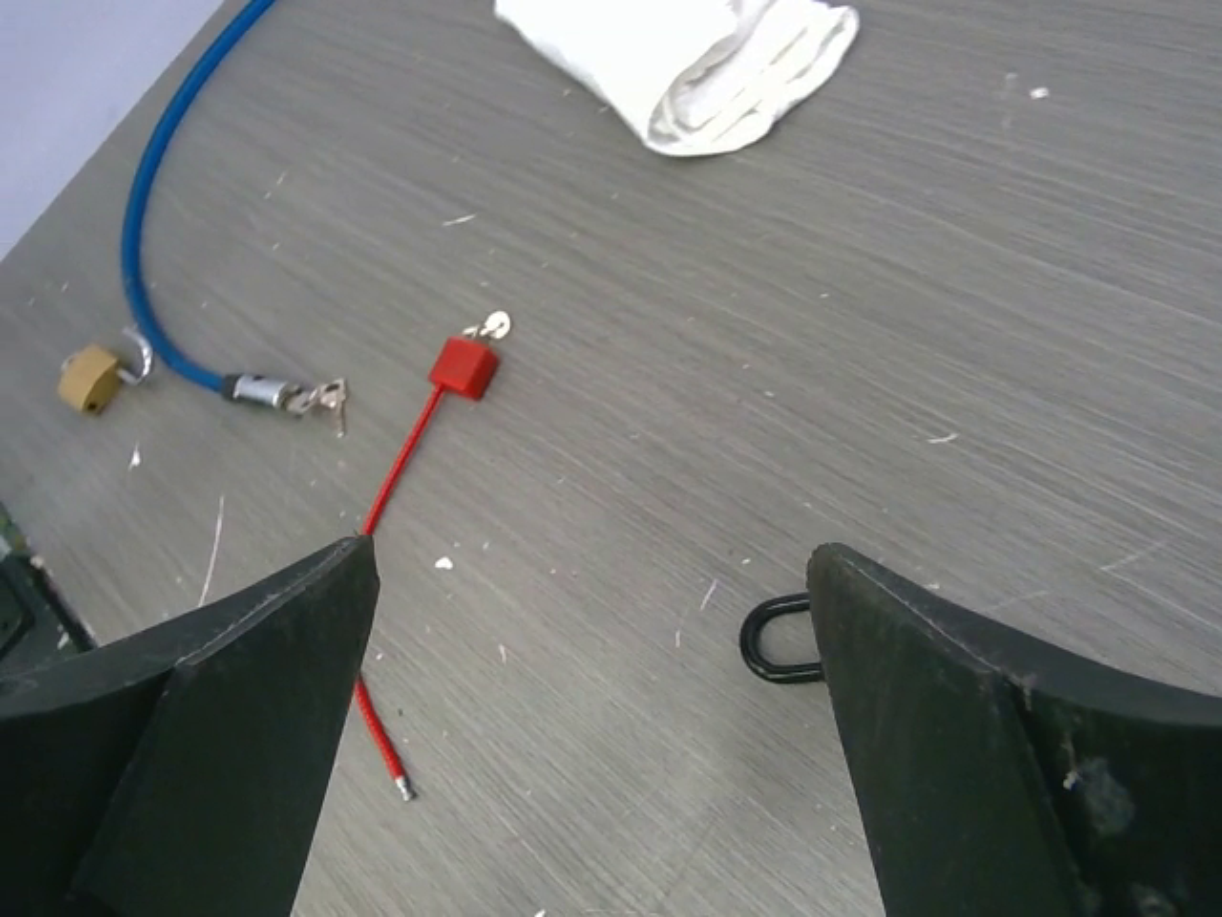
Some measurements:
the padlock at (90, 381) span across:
49mm.
